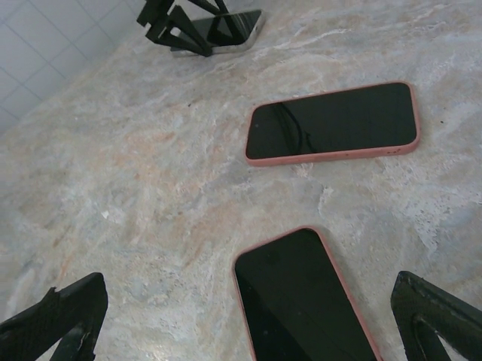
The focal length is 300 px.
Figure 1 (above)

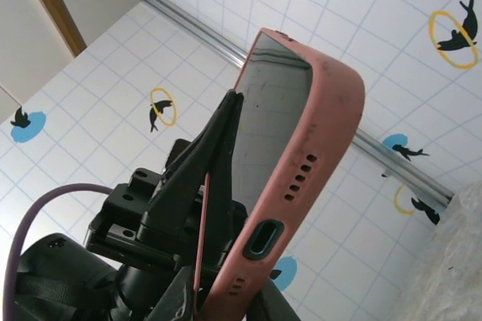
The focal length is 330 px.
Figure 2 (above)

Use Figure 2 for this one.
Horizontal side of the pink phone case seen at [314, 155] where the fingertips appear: left
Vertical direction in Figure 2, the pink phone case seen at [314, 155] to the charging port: down.
